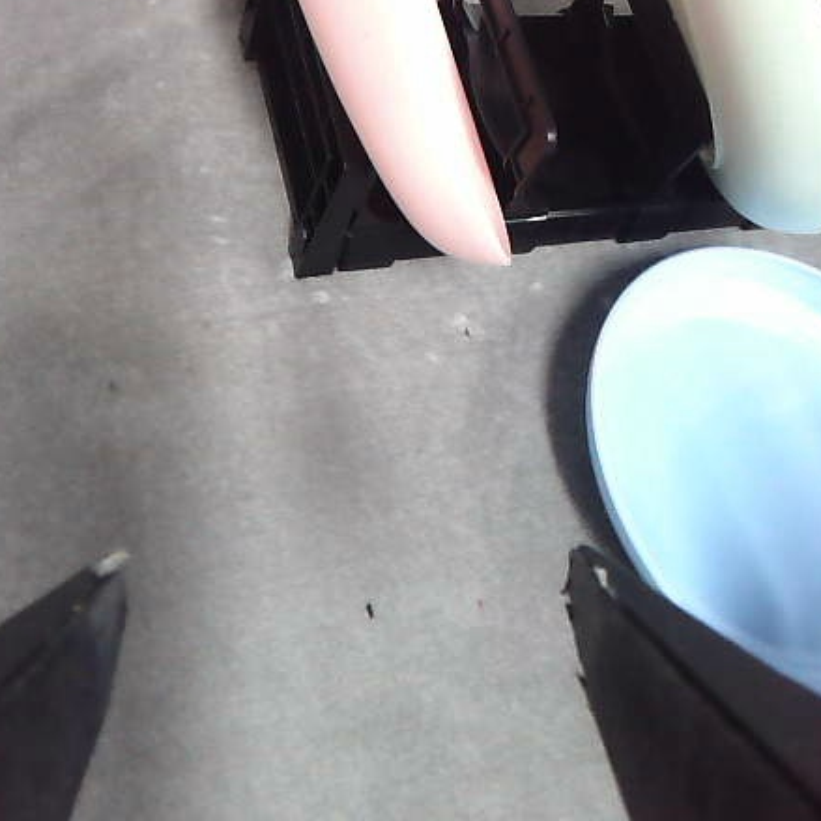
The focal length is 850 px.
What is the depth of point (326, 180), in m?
0.300
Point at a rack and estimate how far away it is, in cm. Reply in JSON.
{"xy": [578, 131], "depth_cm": 39.0}
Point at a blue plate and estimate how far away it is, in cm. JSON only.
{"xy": [765, 449], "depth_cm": 37.9}
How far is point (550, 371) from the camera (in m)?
0.368
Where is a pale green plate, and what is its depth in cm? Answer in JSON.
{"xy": [756, 55], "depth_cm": 26.7}
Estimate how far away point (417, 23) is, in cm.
23.5
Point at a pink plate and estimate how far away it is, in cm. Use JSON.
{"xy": [391, 75], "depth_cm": 23.9}
